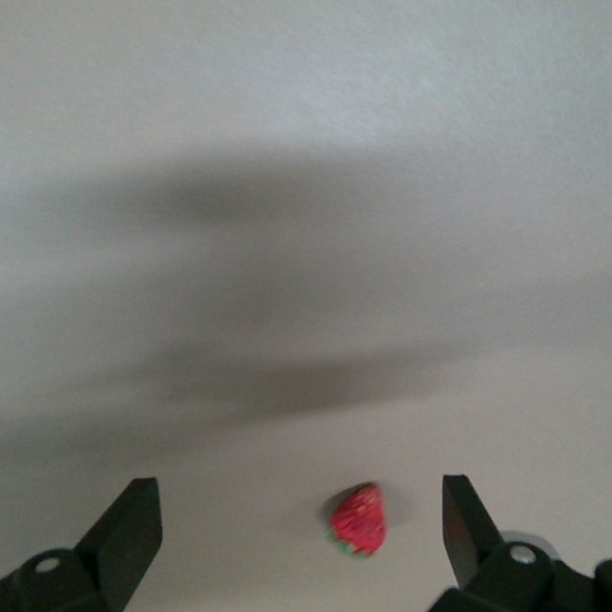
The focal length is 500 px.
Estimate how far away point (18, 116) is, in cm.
21.4
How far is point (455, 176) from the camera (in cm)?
23.2
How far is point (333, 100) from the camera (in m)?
0.218
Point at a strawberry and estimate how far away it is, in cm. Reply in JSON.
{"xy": [358, 522], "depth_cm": 27.4}
